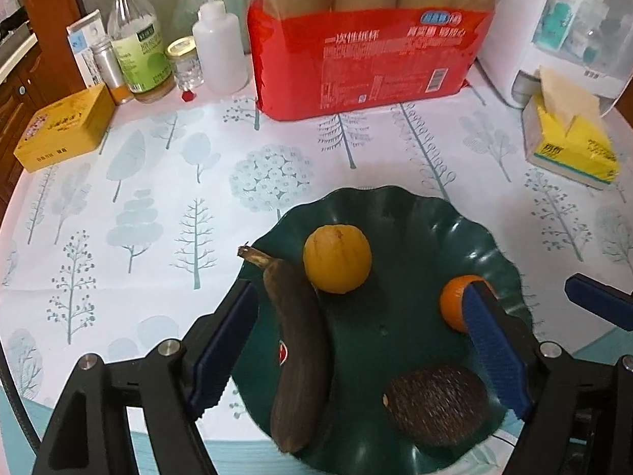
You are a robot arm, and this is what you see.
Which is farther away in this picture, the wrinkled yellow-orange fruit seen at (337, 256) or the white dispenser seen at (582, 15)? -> The white dispenser is the more distant one.
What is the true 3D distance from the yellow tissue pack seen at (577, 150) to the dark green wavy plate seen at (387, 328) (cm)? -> ~30.5 centimetres
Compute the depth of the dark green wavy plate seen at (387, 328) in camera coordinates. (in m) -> The depth is 0.232 metres.
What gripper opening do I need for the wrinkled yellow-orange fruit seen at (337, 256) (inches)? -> About 2.0 inches.
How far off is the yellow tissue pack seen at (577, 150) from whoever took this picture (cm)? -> 31.1 centimetres.
